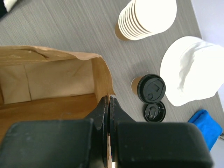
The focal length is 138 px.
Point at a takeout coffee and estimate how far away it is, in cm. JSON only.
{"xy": [150, 89], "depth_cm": 38.1}
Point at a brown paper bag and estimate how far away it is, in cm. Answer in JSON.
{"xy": [53, 80], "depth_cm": 39.2}
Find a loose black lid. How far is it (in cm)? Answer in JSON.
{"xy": [154, 112], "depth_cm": 50.5}
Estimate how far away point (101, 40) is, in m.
0.43
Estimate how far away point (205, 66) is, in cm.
39.8
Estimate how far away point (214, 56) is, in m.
0.40
